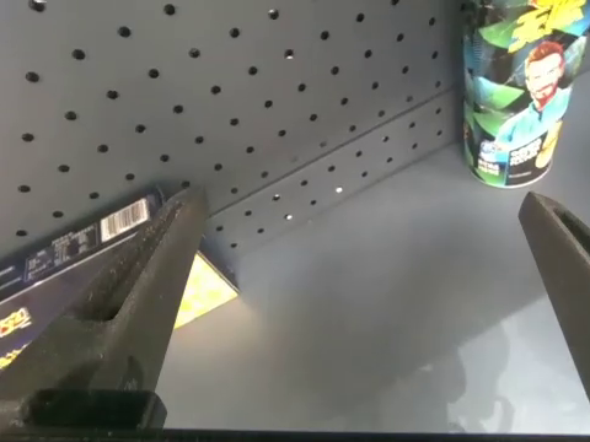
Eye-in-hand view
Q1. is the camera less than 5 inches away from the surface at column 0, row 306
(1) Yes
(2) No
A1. 2

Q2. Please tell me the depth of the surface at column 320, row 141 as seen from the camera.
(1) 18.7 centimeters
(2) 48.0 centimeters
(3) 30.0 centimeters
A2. 3

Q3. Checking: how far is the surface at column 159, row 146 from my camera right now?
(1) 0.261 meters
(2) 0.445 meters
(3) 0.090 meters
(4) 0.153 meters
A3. 1

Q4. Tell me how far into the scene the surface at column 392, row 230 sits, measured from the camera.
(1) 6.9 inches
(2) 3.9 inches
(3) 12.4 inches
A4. 3

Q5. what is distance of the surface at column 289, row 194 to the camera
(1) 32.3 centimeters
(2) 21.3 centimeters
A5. 1

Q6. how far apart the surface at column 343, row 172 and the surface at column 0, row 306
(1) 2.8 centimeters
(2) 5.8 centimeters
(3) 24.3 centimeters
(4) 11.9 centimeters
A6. 3

